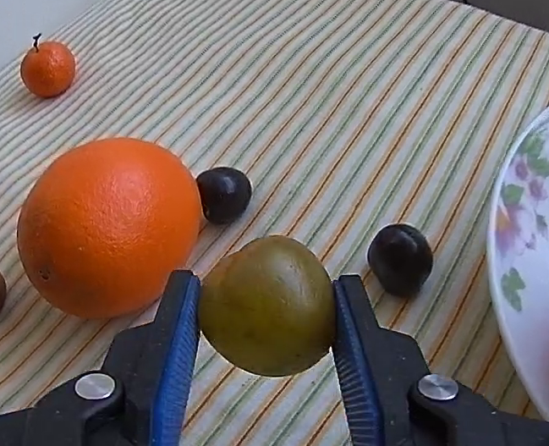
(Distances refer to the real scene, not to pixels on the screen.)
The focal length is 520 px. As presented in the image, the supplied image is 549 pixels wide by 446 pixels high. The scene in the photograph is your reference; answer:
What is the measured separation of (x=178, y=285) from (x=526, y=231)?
11.7 cm

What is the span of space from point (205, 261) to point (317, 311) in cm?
10.9

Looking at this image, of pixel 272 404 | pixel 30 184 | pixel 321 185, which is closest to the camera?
pixel 272 404

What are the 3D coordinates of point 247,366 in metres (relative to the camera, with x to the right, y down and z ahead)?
(-0.006, 0.033, 0.118)

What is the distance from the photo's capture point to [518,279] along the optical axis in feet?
0.493

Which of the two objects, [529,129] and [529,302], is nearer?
[529,302]

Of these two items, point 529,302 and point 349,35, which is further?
point 349,35

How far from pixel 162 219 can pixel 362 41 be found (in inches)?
6.66

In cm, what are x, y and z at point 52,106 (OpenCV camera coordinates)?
(-14.0, -7.1, 30.2)

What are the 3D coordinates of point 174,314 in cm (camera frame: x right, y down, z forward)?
(-2.0, 1.9, 10.2)

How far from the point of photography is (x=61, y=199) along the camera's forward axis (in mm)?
163

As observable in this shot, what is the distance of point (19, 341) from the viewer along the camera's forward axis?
0.198m

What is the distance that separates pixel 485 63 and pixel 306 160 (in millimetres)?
113

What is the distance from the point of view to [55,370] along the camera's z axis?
7.37 inches

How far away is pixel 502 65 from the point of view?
0.814 feet

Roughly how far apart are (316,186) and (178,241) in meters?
0.069

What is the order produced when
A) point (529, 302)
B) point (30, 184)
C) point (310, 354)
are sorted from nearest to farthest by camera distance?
point (310, 354) < point (529, 302) < point (30, 184)

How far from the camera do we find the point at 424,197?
0.210m

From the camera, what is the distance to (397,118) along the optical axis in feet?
0.778

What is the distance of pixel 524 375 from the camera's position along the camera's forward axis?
0.127 m

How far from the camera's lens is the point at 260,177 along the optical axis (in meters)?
0.234

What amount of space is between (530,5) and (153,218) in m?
0.437

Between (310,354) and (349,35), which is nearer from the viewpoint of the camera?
(310,354)
